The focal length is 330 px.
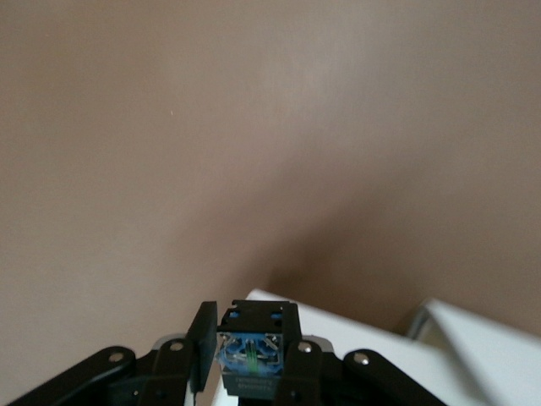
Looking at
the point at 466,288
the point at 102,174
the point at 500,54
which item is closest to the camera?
the point at 500,54

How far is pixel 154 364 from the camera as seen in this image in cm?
11.0

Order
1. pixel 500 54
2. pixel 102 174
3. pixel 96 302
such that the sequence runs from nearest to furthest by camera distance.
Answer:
pixel 500 54, pixel 102 174, pixel 96 302

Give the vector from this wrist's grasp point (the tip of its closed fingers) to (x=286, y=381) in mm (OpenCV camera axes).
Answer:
(15, -9, -70)

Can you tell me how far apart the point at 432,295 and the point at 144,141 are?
0.350 m

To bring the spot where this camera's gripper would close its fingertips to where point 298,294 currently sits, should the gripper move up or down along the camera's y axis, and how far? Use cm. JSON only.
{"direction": "down", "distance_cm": 4.1}

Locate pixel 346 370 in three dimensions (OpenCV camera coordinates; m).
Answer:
(0.024, 0.055, 0.108)

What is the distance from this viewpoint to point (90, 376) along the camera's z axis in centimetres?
10.1

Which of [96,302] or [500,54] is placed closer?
[500,54]

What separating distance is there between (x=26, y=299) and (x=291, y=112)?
40.1 cm

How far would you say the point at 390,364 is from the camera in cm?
10.7

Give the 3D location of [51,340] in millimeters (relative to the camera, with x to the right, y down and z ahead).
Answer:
(-284, 175, 417)

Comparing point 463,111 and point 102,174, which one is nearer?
point 463,111

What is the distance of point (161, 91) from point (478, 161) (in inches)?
12.79

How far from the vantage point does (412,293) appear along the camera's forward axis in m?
0.348

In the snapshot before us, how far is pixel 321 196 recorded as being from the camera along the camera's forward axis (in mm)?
340

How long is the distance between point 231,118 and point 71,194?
0.208 metres

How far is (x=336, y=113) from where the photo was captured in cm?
32.3

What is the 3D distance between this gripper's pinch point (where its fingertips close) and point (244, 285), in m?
0.210

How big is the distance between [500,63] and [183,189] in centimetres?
33.1

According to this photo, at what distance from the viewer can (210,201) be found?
35.6 centimetres

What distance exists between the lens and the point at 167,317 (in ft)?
1.279

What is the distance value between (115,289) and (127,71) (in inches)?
9.85

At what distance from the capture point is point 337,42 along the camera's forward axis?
0.310 meters

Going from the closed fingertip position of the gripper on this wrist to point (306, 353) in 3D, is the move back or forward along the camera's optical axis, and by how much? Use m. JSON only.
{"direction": "back", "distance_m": 0.050}

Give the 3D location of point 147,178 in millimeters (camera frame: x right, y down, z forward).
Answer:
(-138, -29, 360)
